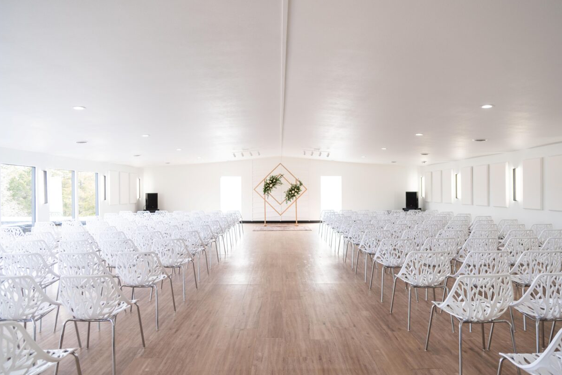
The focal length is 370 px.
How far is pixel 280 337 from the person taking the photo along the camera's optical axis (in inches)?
155

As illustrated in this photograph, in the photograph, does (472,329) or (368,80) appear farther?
(368,80)

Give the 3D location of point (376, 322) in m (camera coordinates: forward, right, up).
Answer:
(4.38, 1.14, -1.60)

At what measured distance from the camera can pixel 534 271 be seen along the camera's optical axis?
4112 millimetres

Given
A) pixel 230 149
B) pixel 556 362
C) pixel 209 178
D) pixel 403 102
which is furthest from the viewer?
pixel 209 178

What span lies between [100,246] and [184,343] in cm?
251

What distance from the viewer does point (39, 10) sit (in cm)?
287

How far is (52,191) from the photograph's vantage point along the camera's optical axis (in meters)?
12.3

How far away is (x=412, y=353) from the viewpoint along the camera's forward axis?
11.6 ft

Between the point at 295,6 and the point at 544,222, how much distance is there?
10028mm

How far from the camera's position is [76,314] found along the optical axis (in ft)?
10.5

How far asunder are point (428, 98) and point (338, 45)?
2389 mm

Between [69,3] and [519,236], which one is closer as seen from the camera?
[69,3]

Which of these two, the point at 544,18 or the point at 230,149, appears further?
the point at 230,149

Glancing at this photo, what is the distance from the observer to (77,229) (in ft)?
24.2

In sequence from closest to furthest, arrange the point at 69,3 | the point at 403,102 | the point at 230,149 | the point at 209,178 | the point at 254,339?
the point at 69,3, the point at 254,339, the point at 403,102, the point at 230,149, the point at 209,178

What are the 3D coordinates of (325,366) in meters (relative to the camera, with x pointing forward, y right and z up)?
(3.28, 0.39, -1.59)

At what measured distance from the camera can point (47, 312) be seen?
133 inches

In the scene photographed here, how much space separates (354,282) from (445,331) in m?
2.34

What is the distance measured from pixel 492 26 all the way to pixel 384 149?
9912 mm

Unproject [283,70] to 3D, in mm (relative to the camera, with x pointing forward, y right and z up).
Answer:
(5067, 33, 1597)

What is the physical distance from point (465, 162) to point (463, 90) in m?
10.5

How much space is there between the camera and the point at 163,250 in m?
5.41
